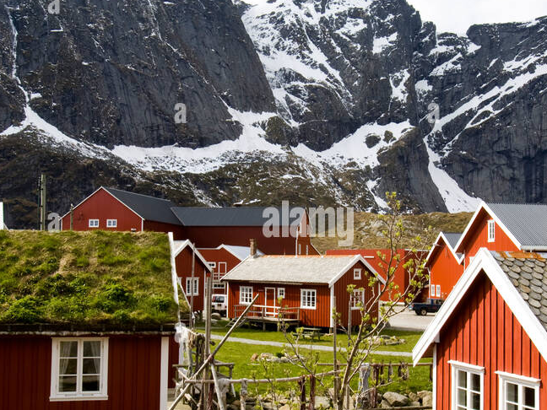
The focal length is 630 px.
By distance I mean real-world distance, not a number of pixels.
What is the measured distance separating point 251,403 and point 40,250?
7.25 metres

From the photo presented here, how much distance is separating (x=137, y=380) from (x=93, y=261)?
3.34m

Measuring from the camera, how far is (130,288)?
14635mm

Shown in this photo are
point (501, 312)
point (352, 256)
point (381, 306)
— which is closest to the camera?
point (381, 306)

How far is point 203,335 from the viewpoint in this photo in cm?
1434

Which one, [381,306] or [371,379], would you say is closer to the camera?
[381,306]

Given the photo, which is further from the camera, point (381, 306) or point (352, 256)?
point (352, 256)

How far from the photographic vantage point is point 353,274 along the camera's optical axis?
127ft

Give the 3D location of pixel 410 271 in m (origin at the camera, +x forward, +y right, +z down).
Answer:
(5.63, 1.25, 0.61)

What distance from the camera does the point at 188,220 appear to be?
7911 cm

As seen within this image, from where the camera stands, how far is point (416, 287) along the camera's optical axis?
17.6ft

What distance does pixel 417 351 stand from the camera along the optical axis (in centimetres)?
1408

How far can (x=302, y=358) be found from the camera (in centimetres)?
614

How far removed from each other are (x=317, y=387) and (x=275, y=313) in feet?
75.8

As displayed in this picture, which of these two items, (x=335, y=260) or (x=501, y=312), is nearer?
(x=501, y=312)

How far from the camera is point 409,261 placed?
5412 mm

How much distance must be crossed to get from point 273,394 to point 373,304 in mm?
2641

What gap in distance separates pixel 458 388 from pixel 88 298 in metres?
8.43

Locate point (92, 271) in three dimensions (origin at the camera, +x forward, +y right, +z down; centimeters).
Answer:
(1518, -430, 161)

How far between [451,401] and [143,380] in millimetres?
6823

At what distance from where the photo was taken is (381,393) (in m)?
19.8

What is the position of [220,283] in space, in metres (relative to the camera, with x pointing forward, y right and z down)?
(47.47, -3.94, 6.03)

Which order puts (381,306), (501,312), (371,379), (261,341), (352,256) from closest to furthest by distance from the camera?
1. (381,306)
2. (501,312)
3. (371,379)
4. (261,341)
5. (352,256)
